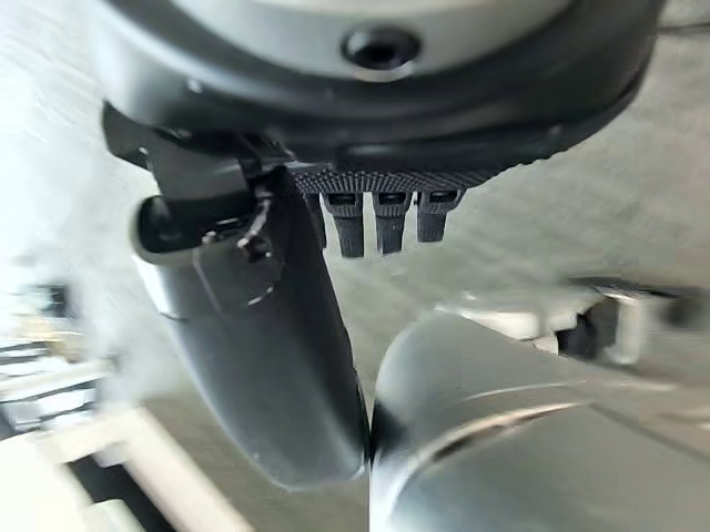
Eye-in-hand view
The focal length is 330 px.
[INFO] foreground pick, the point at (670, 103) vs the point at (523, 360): The point at (523, 360)
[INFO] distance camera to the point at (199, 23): 4.3 cm
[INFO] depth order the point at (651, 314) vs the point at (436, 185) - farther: The point at (651, 314)
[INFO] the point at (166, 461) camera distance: 86.4 cm
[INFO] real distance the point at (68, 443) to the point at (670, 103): 135.5 cm
